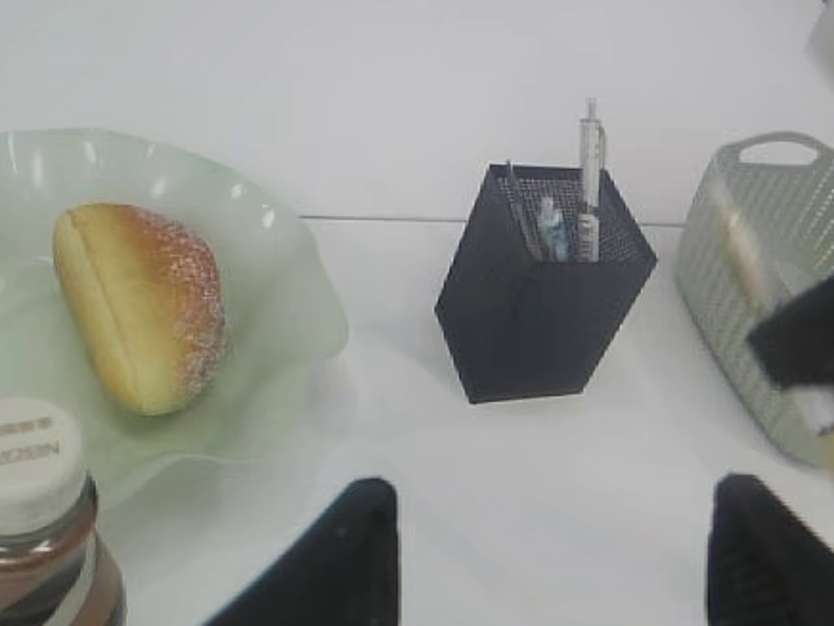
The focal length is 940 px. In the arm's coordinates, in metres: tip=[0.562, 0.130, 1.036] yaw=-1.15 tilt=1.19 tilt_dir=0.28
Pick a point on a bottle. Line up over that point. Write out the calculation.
Bottle: pixel (25, 596)
Going straight down, the gripper lands: below the picture
Offset right in the picture ≈ -0.087 m
Offset up in the picture ≈ 0.058 m
Picture right, in the arm's axes = (cos(yaw), sin(yaw)) = (cos(-1.15), sin(-1.15)) = (0.408, -0.913)
Picture up, in the arm's axes = (-sin(yaw), cos(yaw)) = (0.913, 0.408)
Move = offset right * picture right + offset up * picture up = -0.087 * (0.408, -0.913) + 0.058 * (0.913, 0.408) = (0.017, 0.103) m
New position = tip + move = (0.562, 0.130) + (0.017, 0.103) = (0.579, 0.233) m
Distance to move = sqrt(0.017^2 + 0.103^2) = 0.104 m
Lined up before moving (within 0.02 m)? 0.104 >= 0.02, so no
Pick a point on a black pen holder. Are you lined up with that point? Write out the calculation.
Black pen holder: pixel (530, 322)
Going straight down, the gripper lands: below the picture
Offset right in the picture ≈ 0.070 m
Offset up in the picture ≈ 0.258 m
Picture right, in the arm's axes = (cos(yaw), sin(yaw)) = (cos(-1.15), sin(-1.15)) = (0.408, -0.913)
Picture up, in the arm's axes = (-sin(yaw), cos(yaw)) = (0.913, 0.408)
Move = offset right * picture right + offset up * picture up = 0.070 * (0.408, -0.913) + 0.258 * (0.913, 0.408) = (0.264, 0.041) m
New position = tip + move = (0.562, 0.130) + (0.264, 0.041) = (0.826, 0.171) m
Distance to move = sqrt(0.264^2 + 0.041^2) = 0.267 m
Lined up (within 0.02 m)? 0.267 >= 0.02, so no
